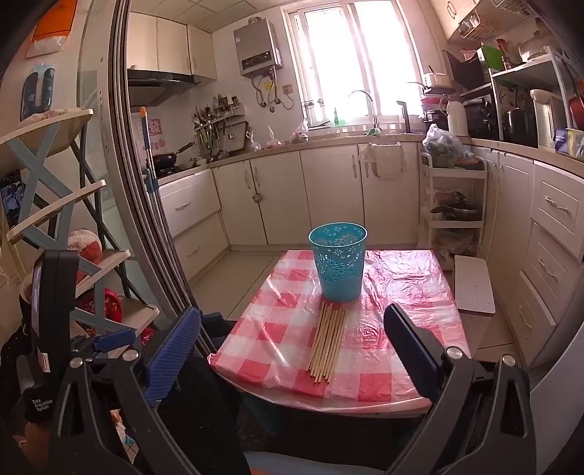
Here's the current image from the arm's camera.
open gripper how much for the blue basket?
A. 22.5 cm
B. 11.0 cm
B
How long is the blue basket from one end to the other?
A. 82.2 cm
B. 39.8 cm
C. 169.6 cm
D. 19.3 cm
D
